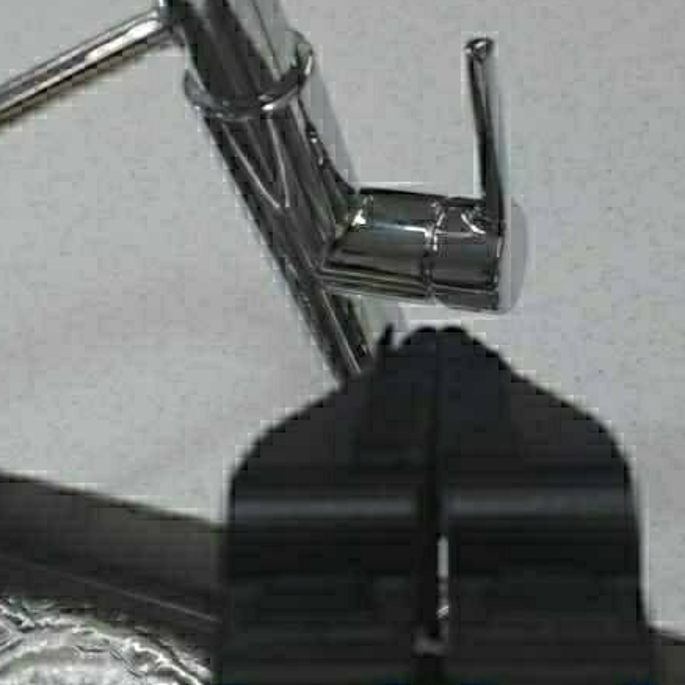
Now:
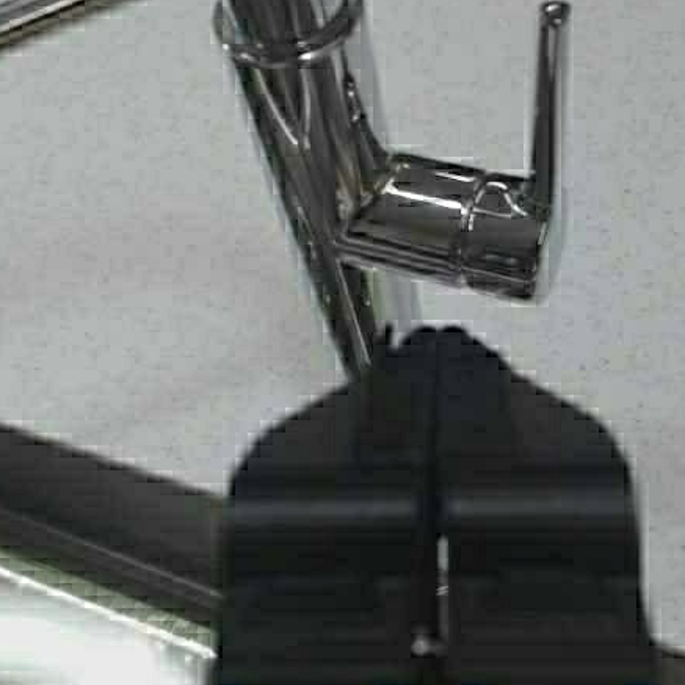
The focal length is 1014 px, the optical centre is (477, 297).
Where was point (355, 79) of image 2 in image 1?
[316, 127]
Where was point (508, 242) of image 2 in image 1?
[469, 257]
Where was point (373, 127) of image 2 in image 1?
[337, 167]
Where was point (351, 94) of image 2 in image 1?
[315, 141]
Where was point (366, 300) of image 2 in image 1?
[354, 323]
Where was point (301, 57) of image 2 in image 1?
[264, 108]
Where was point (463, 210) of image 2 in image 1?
[427, 233]
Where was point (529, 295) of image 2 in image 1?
[494, 306]
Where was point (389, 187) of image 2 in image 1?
[359, 219]
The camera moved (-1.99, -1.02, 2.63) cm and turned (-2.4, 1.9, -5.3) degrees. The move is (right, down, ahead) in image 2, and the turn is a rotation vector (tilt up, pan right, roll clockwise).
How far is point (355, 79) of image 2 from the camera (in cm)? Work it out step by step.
Same point in image 1: (316, 127)
Lens distortion: small
Corrected for the turn = (316, 127) rotated by (2.4, -1.9, 5.3) degrees = (299, 66)
Parallax in x = 299 - 355 = -56 px
Pixels from centre = 299 - 477 = -178 px
Depth = (focal length * move right - pixels from centre * move ahead) / parallax = (1014 * (-1.99) - (-178) * 2.63) / (-56) = (-2017.86 - (-468.14)) / (-56) = -1549.72 / (-56) = 27.7 cm
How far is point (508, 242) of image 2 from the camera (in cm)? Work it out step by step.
Same point in image 1: (469, 257)
Lens distortion: small
Corrected for the turn = (469, 257) rotated by (2.4, -1.9, 5.3) degrees = (441, 212)
Parallax in x = 441 - 508 = -67 px
Pixels from centre = 441 - 477 = -36 px
Depth = (focal length * move right - pixels from centre * move ahead) / parallax = (1014 * (-1.99) - (-36) * 2.63) / (-67) = (-2017.86 - (-94.68)) / (-67) = -1923.18 / (-67) = 28.7 cm
